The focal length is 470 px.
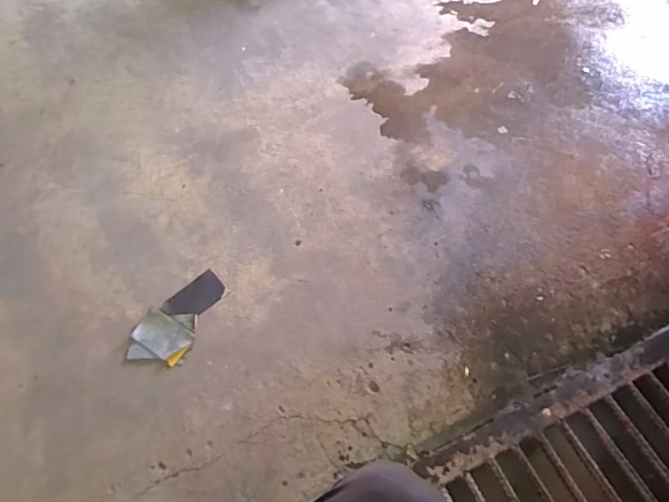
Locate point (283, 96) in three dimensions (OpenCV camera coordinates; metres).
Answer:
(-0.135, -0.409, 1.253)

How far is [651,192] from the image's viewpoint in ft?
3.38

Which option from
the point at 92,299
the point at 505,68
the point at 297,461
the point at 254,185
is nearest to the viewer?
the point at 297,461

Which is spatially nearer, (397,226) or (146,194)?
(397,226)

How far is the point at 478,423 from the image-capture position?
0.85m

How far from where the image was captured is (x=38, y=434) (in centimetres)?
90.4

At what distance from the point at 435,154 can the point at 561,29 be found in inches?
23.44

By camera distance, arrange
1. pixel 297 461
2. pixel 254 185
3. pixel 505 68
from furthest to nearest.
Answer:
pixel 505 68, pixel 254 185, pixel 297 461

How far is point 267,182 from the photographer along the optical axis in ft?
3.64

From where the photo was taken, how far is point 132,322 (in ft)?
3.14

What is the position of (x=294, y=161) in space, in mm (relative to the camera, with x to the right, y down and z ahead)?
(-96, -216, 1141)

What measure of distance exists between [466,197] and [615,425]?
519 mm

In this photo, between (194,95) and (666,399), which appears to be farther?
(194,95)

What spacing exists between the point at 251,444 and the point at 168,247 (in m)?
0.46

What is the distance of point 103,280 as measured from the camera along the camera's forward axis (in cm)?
102.2

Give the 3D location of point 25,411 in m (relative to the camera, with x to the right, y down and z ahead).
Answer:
(-0.603, 0.313, 0.921)

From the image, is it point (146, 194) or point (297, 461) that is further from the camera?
point (146, 194)

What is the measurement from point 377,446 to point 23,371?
0.73 m

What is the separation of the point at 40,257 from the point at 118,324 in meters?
0.27

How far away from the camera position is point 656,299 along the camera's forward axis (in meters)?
0.93

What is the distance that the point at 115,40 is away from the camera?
56.75 inches

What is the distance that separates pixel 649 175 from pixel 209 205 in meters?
1.00

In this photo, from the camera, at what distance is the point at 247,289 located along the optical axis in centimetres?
97.4
